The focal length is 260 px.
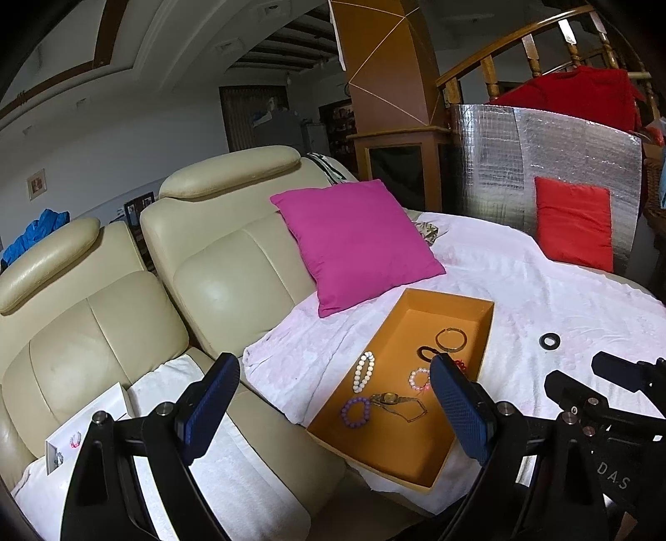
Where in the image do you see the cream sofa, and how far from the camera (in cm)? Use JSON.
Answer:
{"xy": [208, 266], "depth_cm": 59.2}

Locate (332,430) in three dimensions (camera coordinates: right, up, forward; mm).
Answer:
(1, -232, 366)

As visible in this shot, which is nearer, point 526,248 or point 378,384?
point 378,384

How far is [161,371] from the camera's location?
1.704 feet

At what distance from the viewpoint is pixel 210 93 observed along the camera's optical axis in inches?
121.95

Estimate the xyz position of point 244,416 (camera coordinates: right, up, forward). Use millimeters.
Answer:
(-163, -242, 410)

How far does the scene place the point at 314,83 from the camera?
13.291 ft

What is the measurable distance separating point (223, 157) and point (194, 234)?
0.281 m

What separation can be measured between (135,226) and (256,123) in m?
3.150

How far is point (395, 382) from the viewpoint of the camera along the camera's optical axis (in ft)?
1.371

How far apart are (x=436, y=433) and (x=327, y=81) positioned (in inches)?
218.69

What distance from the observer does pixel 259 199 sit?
30.15 inches

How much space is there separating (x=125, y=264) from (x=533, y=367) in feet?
3.520

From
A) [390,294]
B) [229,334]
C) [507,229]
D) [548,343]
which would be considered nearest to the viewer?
[548,343]

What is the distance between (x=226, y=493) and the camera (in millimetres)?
263

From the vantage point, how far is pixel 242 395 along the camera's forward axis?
47.1cm

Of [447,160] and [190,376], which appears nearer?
[190,376]

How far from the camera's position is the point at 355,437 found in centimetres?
34.9
